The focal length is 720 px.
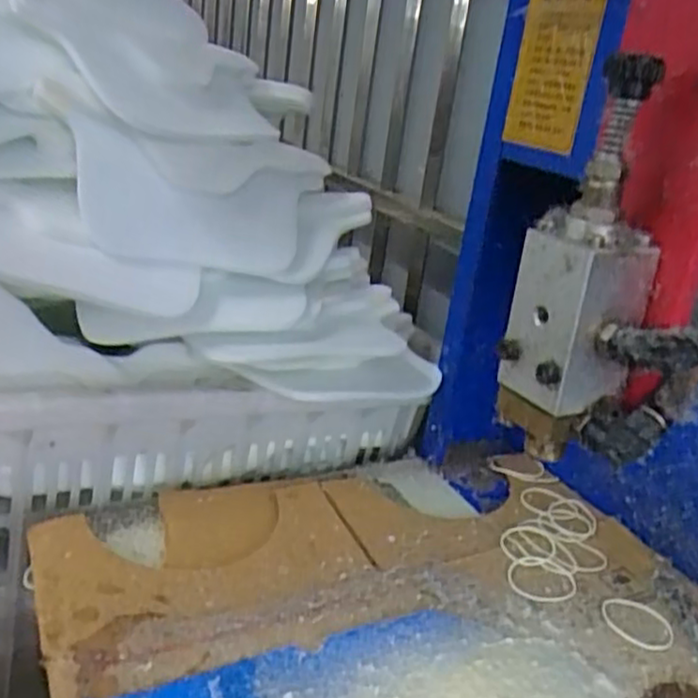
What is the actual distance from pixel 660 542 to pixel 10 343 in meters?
0.563

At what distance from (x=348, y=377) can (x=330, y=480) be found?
0.098 meters

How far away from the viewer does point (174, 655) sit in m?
0.458

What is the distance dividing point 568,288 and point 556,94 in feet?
1.136

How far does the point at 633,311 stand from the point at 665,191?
4.3 centimetres

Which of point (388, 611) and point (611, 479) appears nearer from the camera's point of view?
point (388, 611)

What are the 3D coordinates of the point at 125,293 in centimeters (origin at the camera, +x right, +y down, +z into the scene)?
(-17.7, -4.4, 57.0)

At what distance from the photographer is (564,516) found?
654mm

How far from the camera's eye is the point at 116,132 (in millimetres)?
582

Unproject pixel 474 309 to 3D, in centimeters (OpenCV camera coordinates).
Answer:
(12.1, -3.9, 69.7)

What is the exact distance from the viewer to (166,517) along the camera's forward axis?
601 mm

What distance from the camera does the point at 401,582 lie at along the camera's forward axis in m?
0.546

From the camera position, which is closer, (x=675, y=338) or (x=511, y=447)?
(x=675, y=338)

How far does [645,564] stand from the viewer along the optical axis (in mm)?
601

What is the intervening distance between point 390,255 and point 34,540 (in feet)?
2.139

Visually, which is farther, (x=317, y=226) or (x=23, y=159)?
(x=317, y=226)

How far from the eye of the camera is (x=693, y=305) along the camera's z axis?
0.260m

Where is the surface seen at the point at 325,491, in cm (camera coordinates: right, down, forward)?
(-2.1, 12.7, 64.4)

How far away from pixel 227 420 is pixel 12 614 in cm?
26.3

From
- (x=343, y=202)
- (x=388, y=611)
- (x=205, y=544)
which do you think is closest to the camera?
(x=388, y=611)

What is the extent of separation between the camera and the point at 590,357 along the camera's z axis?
0.263 m

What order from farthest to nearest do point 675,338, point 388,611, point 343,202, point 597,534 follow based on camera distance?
point 343,202, point 597,534, point 388,611, point 675,338

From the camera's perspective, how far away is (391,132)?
3.371ft
